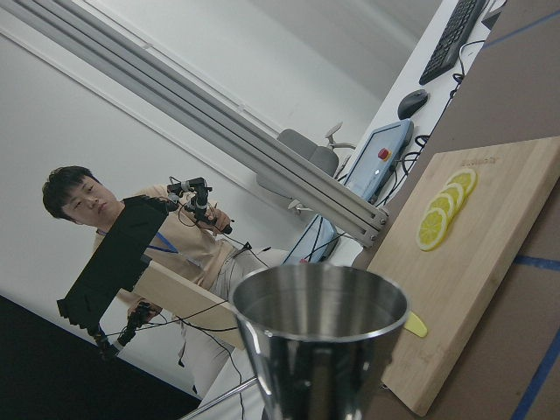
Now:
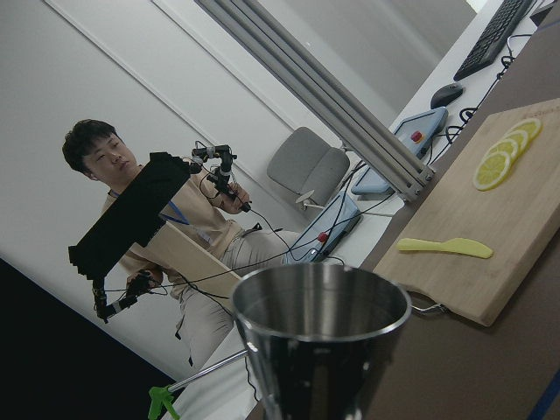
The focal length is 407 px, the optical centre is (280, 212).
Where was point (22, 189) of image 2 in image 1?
[17, 229]
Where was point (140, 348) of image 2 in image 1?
[154, 368]
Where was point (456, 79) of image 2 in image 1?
[421, 83]
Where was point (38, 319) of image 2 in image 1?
[51, 354]
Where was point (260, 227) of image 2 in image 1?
[249, 247]
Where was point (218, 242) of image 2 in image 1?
[210, 266]
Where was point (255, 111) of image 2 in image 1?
hidden
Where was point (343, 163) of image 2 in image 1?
[332, 161]
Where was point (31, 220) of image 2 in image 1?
[30, 259]
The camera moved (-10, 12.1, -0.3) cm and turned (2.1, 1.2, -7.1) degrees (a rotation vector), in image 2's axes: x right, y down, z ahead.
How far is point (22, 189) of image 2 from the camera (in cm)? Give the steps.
Match in image 1: (17, 229)
Lens distortion: small
Corrected for the turn = (17, 229) rotated by (-2.1, -1.2, 7.1) degrees = (4, 211)
Shift in y = 211 - 189 = 22 px
Pixels from centre = 211 - 212 = -1 px
Depth = (focal length × move down - pixels from centre × move ahead) / shift = (407 × 12.1 - (-1) × (-0.3)) / 22 = (4924.7 - 0.3) / 22 = 4924.4 / 22 = 223.8 cm
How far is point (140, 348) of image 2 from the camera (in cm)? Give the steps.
Match in image 1: (154, 368)
Lens distortion: small
Corrected for the turn = (154, 368) rotated by (-2.1, -1.2, 7.1) degrees = (123, 369)
Shift in y = 369 - 348 = 21 px
Pixels from centre = 369 - 212 = 157 px
Depth = (focal length × move down - pixels from centre × move ahead) / shift = (407 × 12.1 - 157 × (-0.3)) / 21 = (4924.7 - (-47.1)) / 21 = 4971.8 / 21 = 236.8 cm
